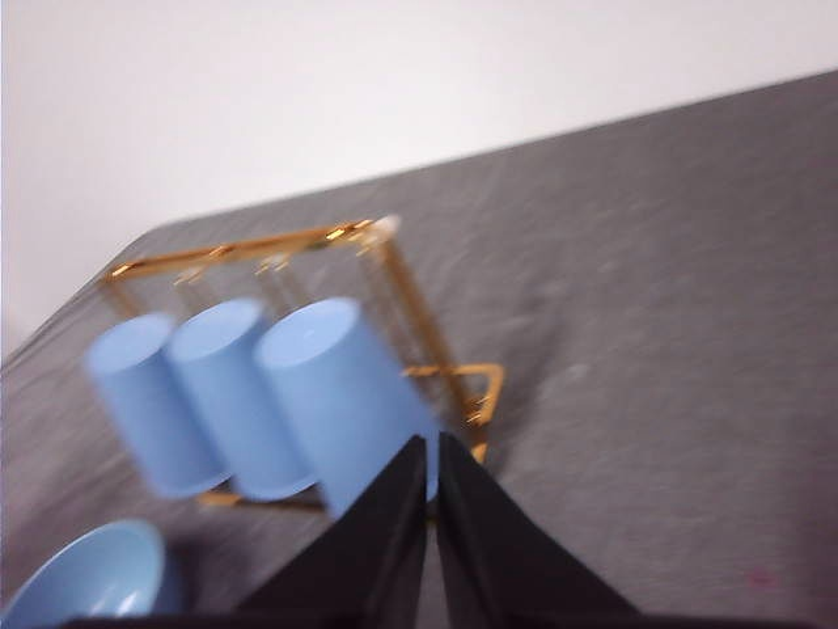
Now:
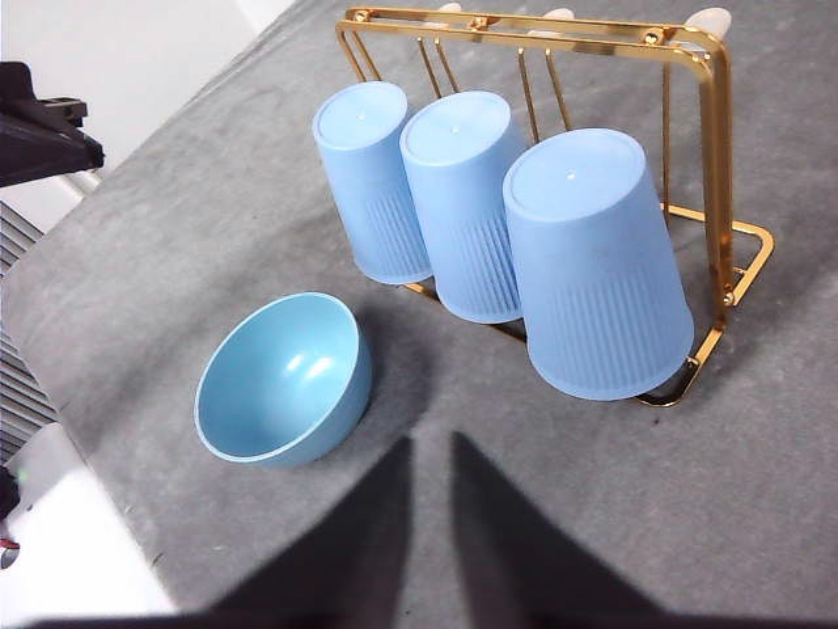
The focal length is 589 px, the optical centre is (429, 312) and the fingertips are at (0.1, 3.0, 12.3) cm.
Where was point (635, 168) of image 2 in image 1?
[352, 313]
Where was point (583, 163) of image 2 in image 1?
[316, 322]
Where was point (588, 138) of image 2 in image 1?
[318, 306]
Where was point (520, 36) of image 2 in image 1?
[253, 251]
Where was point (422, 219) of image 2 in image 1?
[205, 414]
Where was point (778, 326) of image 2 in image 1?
[520, 429]
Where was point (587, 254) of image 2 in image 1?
[337, 382]
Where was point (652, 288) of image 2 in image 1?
[401, 404]
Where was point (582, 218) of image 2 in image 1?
[321, 353]
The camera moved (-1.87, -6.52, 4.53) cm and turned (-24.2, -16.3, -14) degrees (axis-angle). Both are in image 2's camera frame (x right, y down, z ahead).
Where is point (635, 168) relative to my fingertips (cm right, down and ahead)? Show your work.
Match in image 1: (352, 313)
Lens distortion: small
Corrected for the turn = (352, 313) rotated by (24.2, 16.3, 14) degrees = (558, 49)
Shift in y = 49 − 168 = -119 px
Pixels from centre = 49 − 312 = -263 px
Depth = (focal length × move down − pixels from centre × move ahead) ÷ shift = (589 × (-6.52) − (-263) × 4.53) ÷ (-119) = (-3840.28 − (-1191.39)) ÷ (-119) = -2648.89 ÷ (-119) = 22.3 cm
Right of the camera = (x − centre x) × depth ÷ focal length = (635 − 429) × 22.3 ÷ 589 = 7.8 cm
Down from the camera = (y − centre y) × depth ÷ focal length = (168 − 312) × 22.3 ÷ 589 = -5.5 cm
Offset = (right, down, depth) − fingertips = (7.8, -5.5, 22.3) − (0.1, 3.0, 12.3) = (7.7, -8.5, 10.0) cm
Between the fingers? no
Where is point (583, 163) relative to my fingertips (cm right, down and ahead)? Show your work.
Match in image 1: (316, 322)
Lens distortion: small
Corrected for the turn = (316, 322) rotated by (24.2, 16.3, 14) degrees = (517, 52)
Shift in y = 52 − 163 = -111 px
Pixels from centre = 52 − 312 = -260 px
Depth = (focal length × move down − pixels from centre × move ahead) ÷ shift = (589 × (-6.52) − (-260) × 4.53) ÷ (-111) = (-3840.28 − (-1177.8)) ÷ (-111) = -2662.48 ÷ (-111) = 24.0 cm
Right of the camera = (x − centre x) × depth ÷ focal length = (583 − 429) × 24.0 ÷ 589 = 6.3 cm
Down from the camera = (y − centre y) × depth ÷ focal length = (163 − 312) × 24.0 ÷ 589 = -6.1 cm
Offset = (right, down, depth) − fingertips = (6.3, -6.1, 24.0) − (0.1, 3.0, 12.3) = (6.2, -9.1, 11.7) cm
Between the fingers? no
